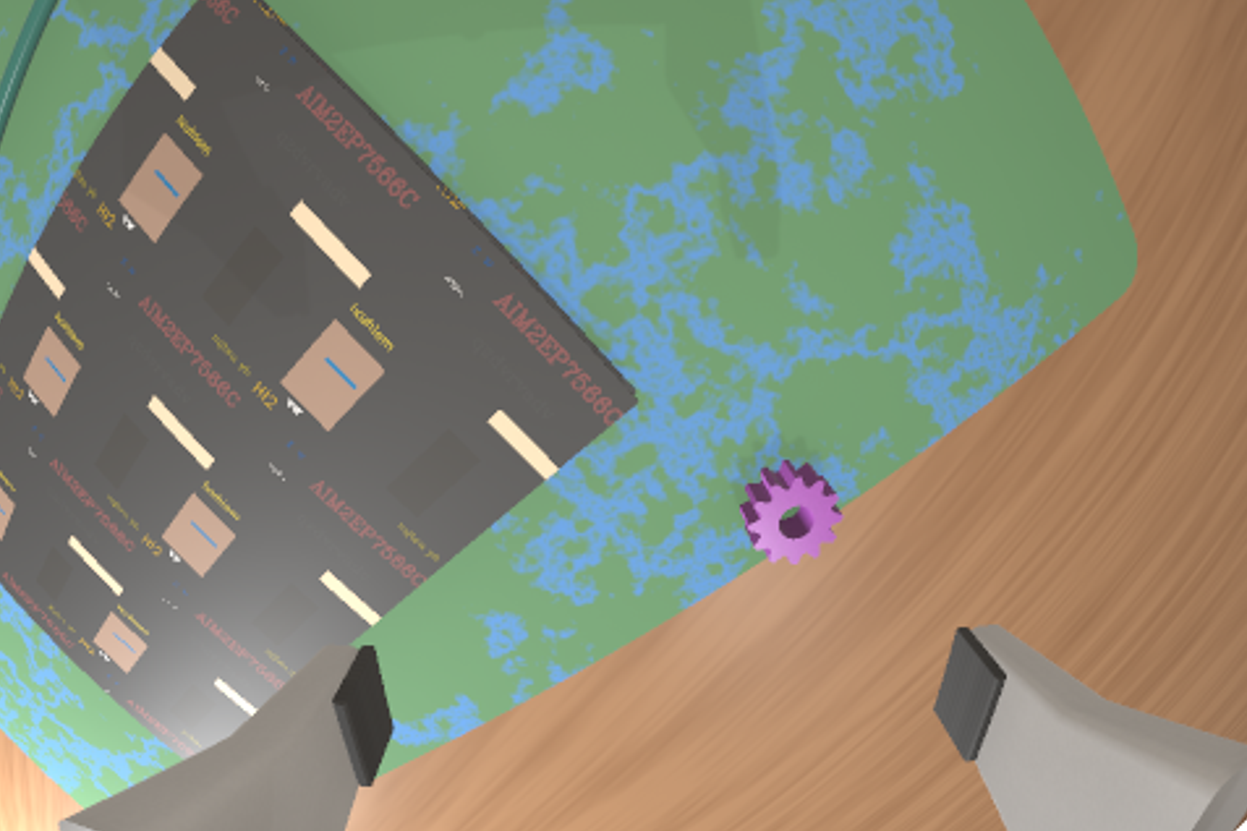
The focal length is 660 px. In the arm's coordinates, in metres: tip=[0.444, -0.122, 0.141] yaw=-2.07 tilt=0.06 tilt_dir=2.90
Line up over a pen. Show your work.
Pen: pixel (11, 92)
Spot straight below the gripper: (640, 473)
Gap right in the image ≈ -0.195 m
Gap up in the image ≈ 0.135 m
Image right, in the arm's axes = (cos(yaw), sin(yaw)) = (cos(-2.07), sin(-2.07)) = (-0.479, -0.878)
Image up, in the arm's axes = (-sin(yaw), cos(yaw)) = (0.878, -0.479)
Move = gap right × image right + gap up × image up = -0.195 × (-0.479, -0.878) + 0.135 × (0.878, -0.479) = (0.212, 0.107) m
Goal = tip + move = (0.444, -0.122) + (0.212, 0.107) = (0.656, -0.015) m
Distance to move = √(0.212² + 0.107²) = 0.237 m
Lined up already (within 0.02 m)? 0.237 ≥ 0.02, so no
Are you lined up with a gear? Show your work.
Gear: pixel (796, 526)
Spot straight below the gripper: (640, 473)
Gap right in the image ≈ 0.043 m
Gap up in the image ≈ -0.015 m
Image right, in the arm's axes = (cos(yaw), sin(yaw)) = (cos(-2.07), sin(-2.07)) = (-0.479, -0.878)
Image up, in the arm's axes = (-sin(yaw), cos(yaw)) = (0.878, -0.479)
Move = gap right × image right + gap up × image up = 0.043 × (-0.479, -0.878) + (-0.015) × (0.878, -0.479) = (-0.034, -0.031) m
Goal = tip + move = (0.444, -0.122) + (-0.034, -0.031) = (0.410, -0.153) m
Distance to move = √((-0.034)² + (-0.031)²) = 0.046 m
Lined up (within 0.02 m)? 0.046 ≥ 0.02, so no
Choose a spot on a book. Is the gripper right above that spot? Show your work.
Book: pixel (254, 382)
Spot straight below the gripper: (640, 473)
Gap right in the image ≈ -0.103 m
Gap up in the image ≈ 0.033 m
Image right, in the arm's axes = (cos(yaw), sin(yaw)) = (cos(-2.07), sin(-2.07)) = (-0.479, -0.878)
Image up, in the arm's axes = (-sin(yaw), cos(yaw)) = (0.878, -0.479)
Move = gap right × image right + gap up × image up = -0.103 × (-0.479, -0.878) + 0.033 × (0.878, -0.479) = (0.078, 0.075) m
Goal = tip + move = (0.444, -0.122) + (0.078, 0.075) = (0.522, -0.047) m
Distance to move = √(0.078² + 0.075²) = 0.108 m
Lined up (within 0.02 m)? 0.108 ≥ 0.02, so no
